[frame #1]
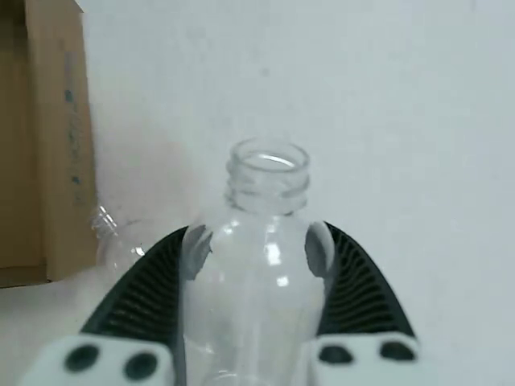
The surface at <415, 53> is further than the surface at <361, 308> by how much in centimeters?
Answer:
By about 13.2 centimeters.
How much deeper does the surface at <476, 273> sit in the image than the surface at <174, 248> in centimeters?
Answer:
Around 10.6 centimeters, I think.
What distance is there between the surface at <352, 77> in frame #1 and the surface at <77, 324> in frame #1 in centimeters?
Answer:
My estimate is 22.6 centimeters.
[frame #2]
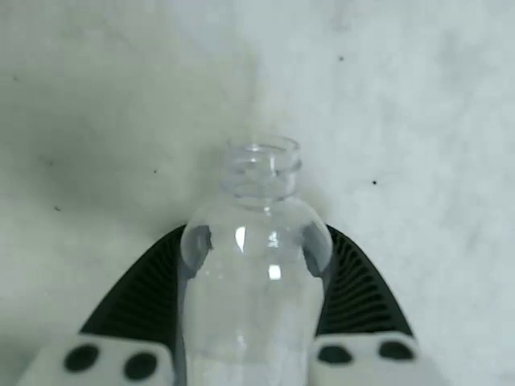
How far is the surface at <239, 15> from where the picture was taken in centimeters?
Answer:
Approximately 9.9 centimeters.
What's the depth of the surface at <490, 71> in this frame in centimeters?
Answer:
The depth is 10.2 centimeters.
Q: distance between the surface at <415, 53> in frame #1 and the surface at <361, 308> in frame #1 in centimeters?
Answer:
roughly 18.8 centimeters
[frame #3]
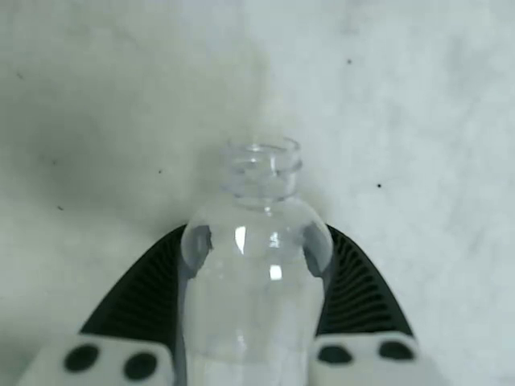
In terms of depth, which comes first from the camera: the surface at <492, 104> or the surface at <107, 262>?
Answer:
The surface at <492, 104> is closest.
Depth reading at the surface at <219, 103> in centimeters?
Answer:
It's roughly 11.1 centimeters from the lens.
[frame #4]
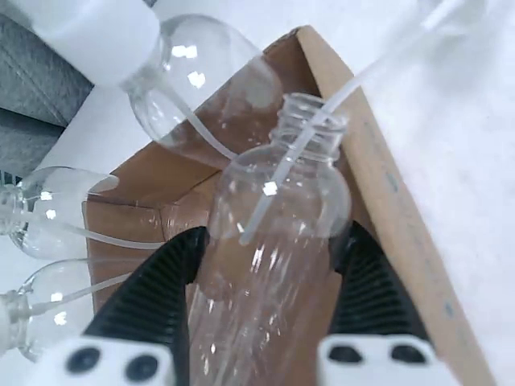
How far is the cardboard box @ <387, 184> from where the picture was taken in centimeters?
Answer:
12.7 centimeters from the camera.
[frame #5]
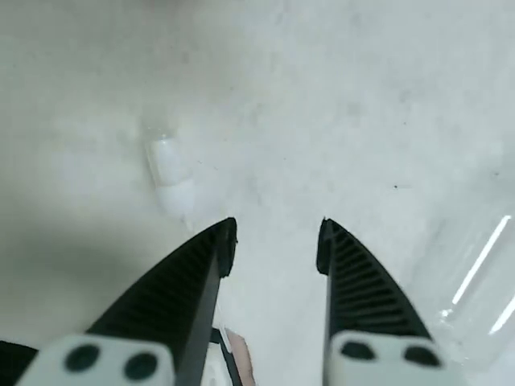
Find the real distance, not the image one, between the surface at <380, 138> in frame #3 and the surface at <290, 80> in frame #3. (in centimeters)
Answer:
roughly 3.3 centimeters
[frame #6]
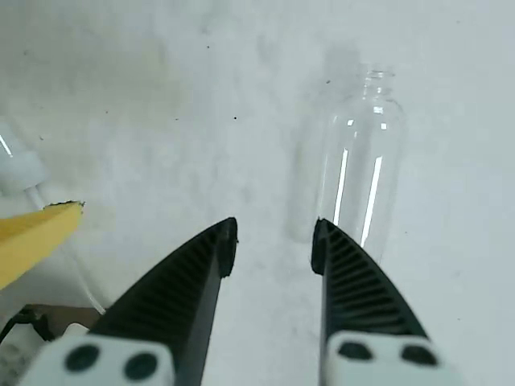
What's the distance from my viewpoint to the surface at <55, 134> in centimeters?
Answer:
19.4 centimeters, roughly.
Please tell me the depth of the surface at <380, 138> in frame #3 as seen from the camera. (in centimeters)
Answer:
I'd say 11.4 centimeters.
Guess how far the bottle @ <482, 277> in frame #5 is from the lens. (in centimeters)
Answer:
The bottle @ <482, 277> in frame #5 sits about 21.7 centimeters away.
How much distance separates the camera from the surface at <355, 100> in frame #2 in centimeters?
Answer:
It's about 10.7 centimeters away.
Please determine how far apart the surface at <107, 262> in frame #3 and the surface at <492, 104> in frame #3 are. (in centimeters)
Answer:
Approximately 13.9 centimeters.
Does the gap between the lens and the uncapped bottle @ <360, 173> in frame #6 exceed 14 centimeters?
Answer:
yes
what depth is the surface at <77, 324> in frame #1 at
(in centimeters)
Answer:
22.0 centimeters.
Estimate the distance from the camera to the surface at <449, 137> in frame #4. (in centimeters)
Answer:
The camera is 14.7 centimeters from the surface at <449, 137> in frame #4.
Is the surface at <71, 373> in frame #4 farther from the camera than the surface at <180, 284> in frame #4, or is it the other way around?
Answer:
It's the surface at <180, 284> in frame #4.
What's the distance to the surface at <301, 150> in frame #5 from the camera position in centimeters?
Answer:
The depth is 19.1 centimeters.
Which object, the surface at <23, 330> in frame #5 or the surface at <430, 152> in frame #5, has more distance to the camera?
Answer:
The surface at <23, 330> in frame #5, I'd say.
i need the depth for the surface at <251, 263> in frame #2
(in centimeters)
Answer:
I'd say 12.8 centimeters.
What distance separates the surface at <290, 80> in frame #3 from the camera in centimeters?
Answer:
That's 10.8 centimeters.
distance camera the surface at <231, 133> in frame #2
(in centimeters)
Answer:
11.3 centimeters from the camera.
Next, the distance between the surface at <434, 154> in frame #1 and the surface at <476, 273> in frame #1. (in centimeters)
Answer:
Close to 7.8 centimeters.
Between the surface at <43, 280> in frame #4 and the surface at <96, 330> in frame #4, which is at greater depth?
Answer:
The surface at <43, 280> in frame #4 is more distant.
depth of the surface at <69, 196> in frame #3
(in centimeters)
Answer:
Around 12.5 centimeters.
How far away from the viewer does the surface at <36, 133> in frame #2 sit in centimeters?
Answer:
Roughly 11.5 centimeters.
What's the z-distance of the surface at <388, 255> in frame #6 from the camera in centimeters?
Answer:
I'd say 23.8 centimeters.
